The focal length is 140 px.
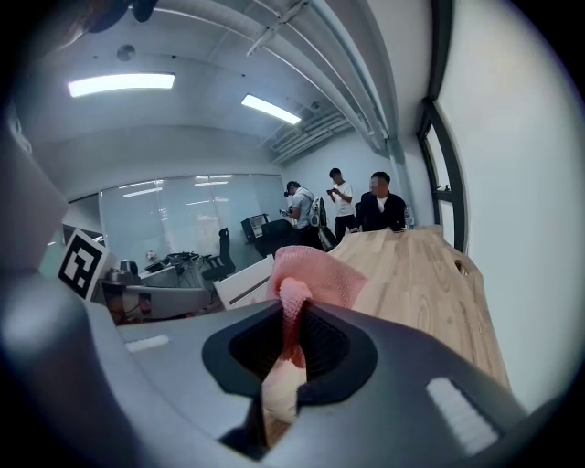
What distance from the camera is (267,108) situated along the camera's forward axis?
1723 mm

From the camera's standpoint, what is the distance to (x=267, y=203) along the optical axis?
377.1 centimetres

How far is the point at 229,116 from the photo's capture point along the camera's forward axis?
7.385 feet

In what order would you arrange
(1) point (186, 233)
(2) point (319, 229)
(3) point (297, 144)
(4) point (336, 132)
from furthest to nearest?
(3) point (297, 144) → (4) point (336, 132) → (1) point (186, 233) → (2) point (319, 229)

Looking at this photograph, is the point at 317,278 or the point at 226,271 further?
the point at 226,271

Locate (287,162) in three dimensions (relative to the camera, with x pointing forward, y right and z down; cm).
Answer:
(409.9, -21.6, -219.9)

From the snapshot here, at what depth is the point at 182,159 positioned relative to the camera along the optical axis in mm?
2162

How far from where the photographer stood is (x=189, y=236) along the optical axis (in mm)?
2292

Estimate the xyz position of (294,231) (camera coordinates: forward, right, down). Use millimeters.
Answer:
(1456, 6, 4)

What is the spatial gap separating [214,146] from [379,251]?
3699 millimetres

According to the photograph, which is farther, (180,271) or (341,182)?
(341,182)

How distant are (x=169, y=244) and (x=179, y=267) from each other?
2.455ft

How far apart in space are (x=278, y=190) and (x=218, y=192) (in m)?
1.827

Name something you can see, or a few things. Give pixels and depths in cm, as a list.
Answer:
- cloth (310, 272): 12.2 cm

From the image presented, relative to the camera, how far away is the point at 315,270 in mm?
124

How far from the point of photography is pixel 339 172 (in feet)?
7.554

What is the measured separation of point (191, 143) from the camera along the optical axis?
2.258 m

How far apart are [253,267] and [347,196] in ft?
6.967
